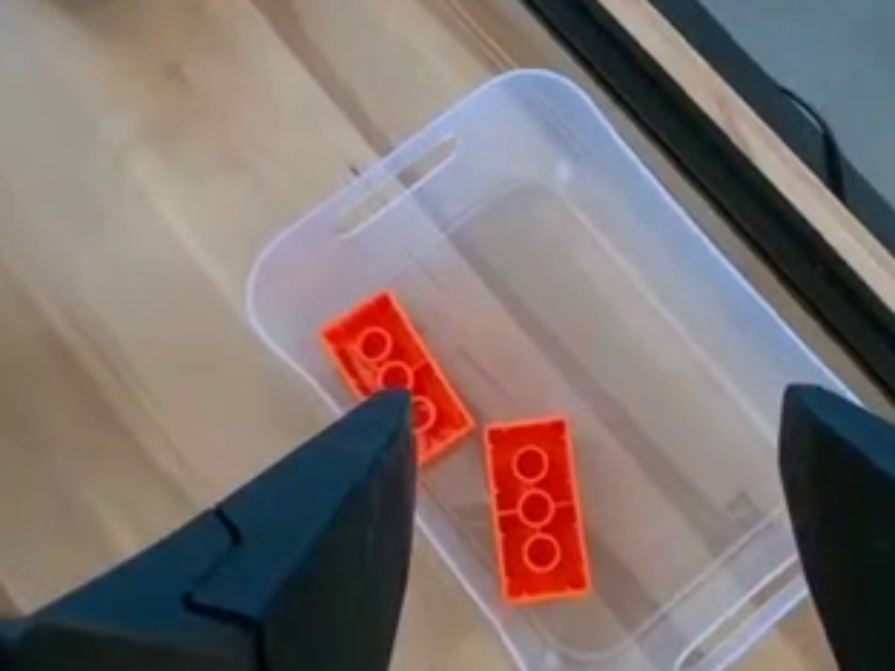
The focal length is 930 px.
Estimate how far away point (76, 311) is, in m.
0.40
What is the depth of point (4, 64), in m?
0.43
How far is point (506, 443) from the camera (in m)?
0.36
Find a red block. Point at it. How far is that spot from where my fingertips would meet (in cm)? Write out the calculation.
Where the fingertips would meet: pixel (608, 421), depth ≈ 10.9 cm
Red block: pixel (537, 520), depth ≈ 35.3 cm
Ahead = object depth − fingertip depth = 35.3 − 10.9 = 24.4 cm
Right of the fingertips ≈ -0.3 cm
Down from the fingertips ≈ 7.9 cm
Straight-line distance = √(ahead² + right² + down²) = √(24.4² + (-0.3)² + 7.9²) = 25.6 cm
